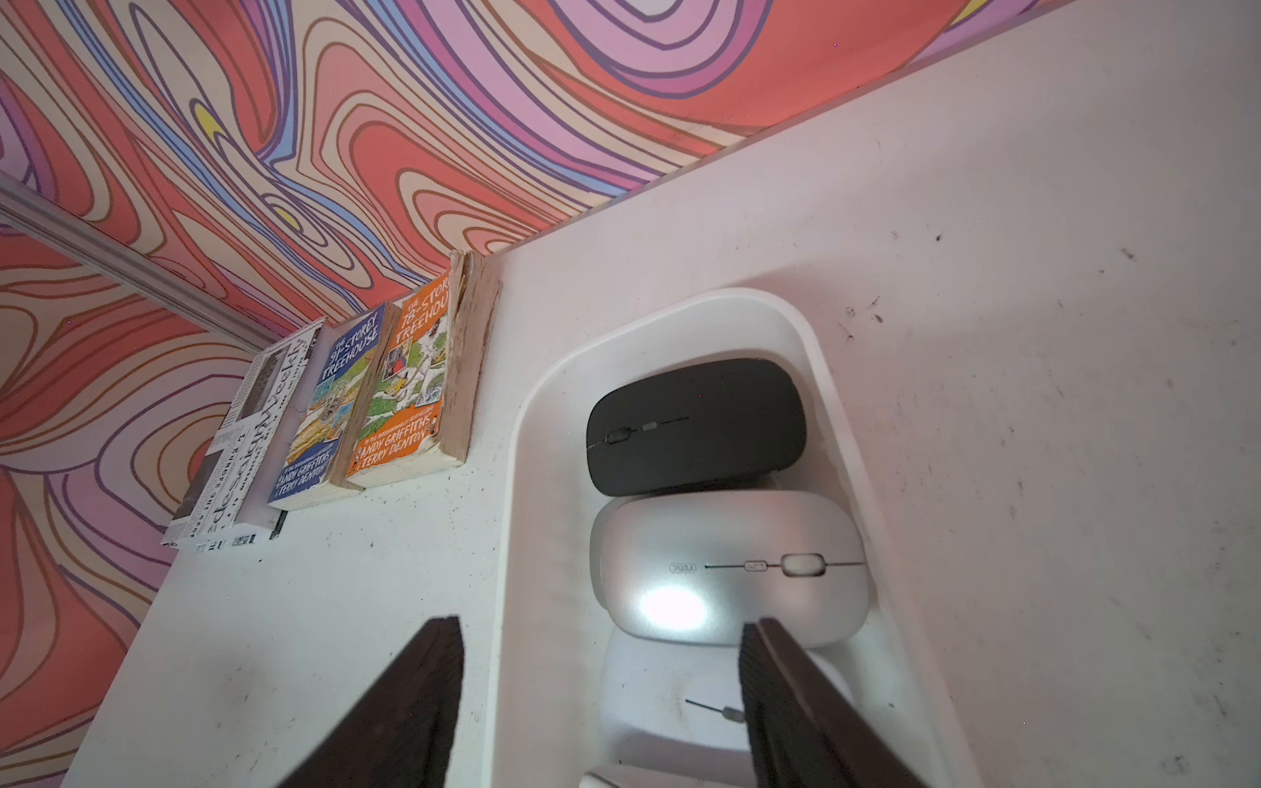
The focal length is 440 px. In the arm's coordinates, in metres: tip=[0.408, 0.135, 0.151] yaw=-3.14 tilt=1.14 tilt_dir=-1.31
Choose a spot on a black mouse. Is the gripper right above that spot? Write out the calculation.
Black mouse: pixel (707, 422)
Going straight down, the gripper lands at: (745, 682)
Gap right in the picture ≈ 0.003 m
Gap up in the picture ≈ 0.099 m
Picture right, in the arm's axes = (cos(yaw), sin(yaw)) = (cos(-3.14), sin(-3.14)) = (-1.000, -0.002)
Picture up, in the arm's axes = (-sin(yaw), cos(yaw)) = (0.002, -1.000)
Move = gap right × picture right + gap up × picture up = 0.003 × (-1.000, -0.002) + 0.099 × (0.002, -1.000) = (-0.003, -0.099) m
New position = tip + move = (0.408, 0.135) + (-0.003, -0.099) = (0.405, 0.036) m
Distance to move = √((-0.003)² + (-0.099)²) = 0.099 m
Lined up (within 0.02 m)? 0.099 ≥ 0.02, so no
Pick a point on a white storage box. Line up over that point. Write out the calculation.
White storage box: pixel (545, 745)
Going straight down, the gripper lands at: (745, 682)
Gap right in the picture ≈ -0.094 m
Gap up in the picture ≈ -0.022 m
Picture right, in the arm's axes = (cos(yaw), sin(yaw)) = (cos(-3.14), sin(-3.14)) = (-1.000, -0.002)
Picture up, in the arm's axes = (-sin(yaw), cos(yaw)) = (0.002, -1.000)
Move = gap right × picture right + gap up × picture up = -0.094 × (-1.000, -0.002) + (-0.022) × (0.002, -1.000) = (0.094, 0.022) m
New position = tip + move = (0.408, 0.135) + (0.094, 0.022) = (0.502, 0.157) m
Distance to move = √(0.094² + 0.022²) = 0.097 m
Lined up already (within 0.02 m)? 0.097 ≥ 0.02, so no
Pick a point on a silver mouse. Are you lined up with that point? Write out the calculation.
Silver mouse: pixel (703, 562)
Going straight down, the gripper lands at: (745, 682)
Gap right in the picture ≈ -0.007 m
Gap up in the picture ≈ 0.039 m
Picture right, in the arm's axes = (cos(yaw), sin(yaw)) = (cos(-3.14), sin(-3.14)) = (-1.000, -0.002)
Picture up, in the arm's axes = (-sin(yaw), cos(yaw)) = (0.002, -1.000)
Move = gap right × picture right + gap up × picture up = -0.007 × (-1.000, -0.002) + 0.039 × (0.002, -1.000) = (0.007, -0.039) m
New position = tip + move = (0.408, 0.135) + (0.007, -0.039) = (0.415, 0.096) m
Distance to move = √(0.007² + (-0.039)²) = 0.040 m
Lined up (within 0.02 m)? 0.040 ≥ 0.02, so no
